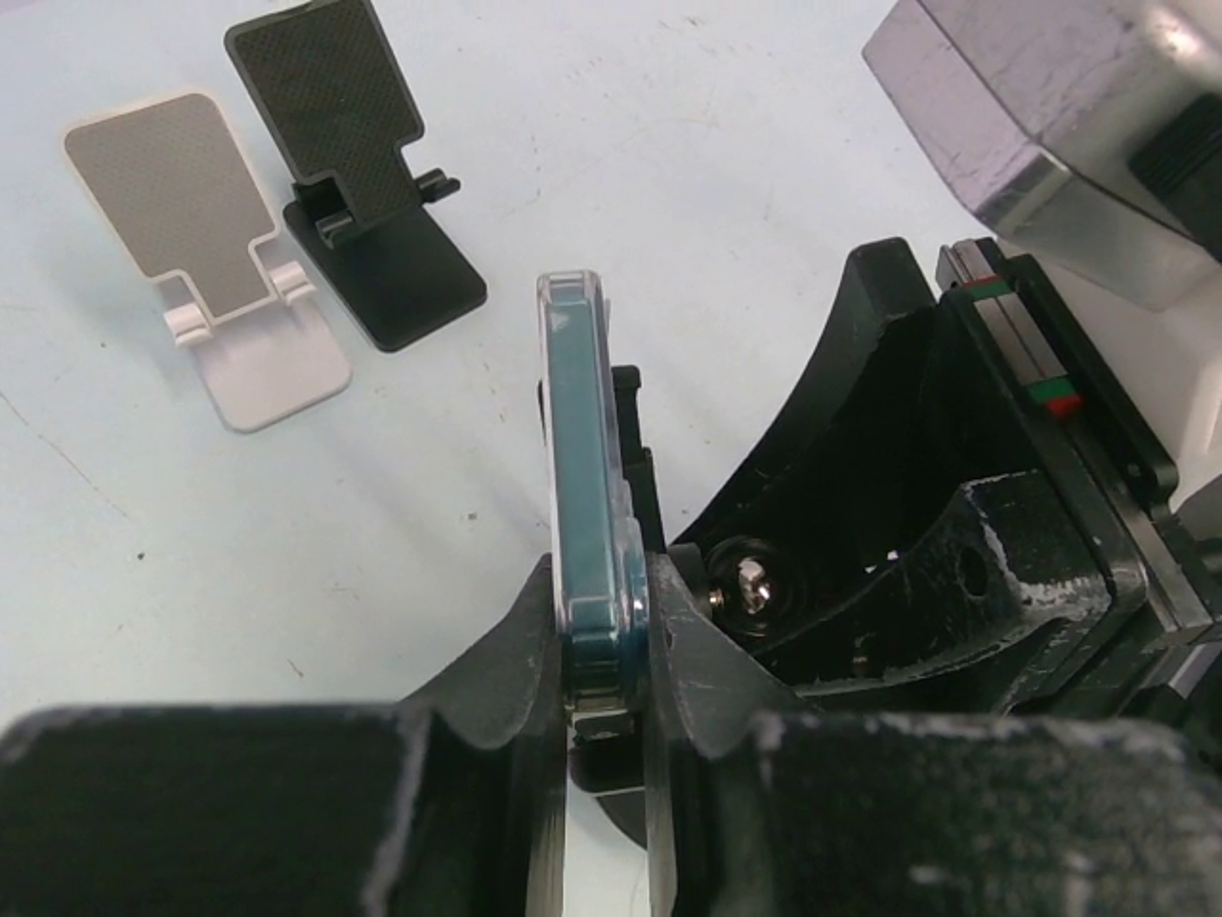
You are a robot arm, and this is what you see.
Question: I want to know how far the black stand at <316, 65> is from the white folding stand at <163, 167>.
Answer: 8.0 cm.

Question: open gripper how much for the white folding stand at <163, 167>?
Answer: 5.8 cm.

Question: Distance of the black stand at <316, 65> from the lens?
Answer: 33.0 cm.

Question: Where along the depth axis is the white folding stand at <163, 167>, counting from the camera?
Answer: 30.9 cm.

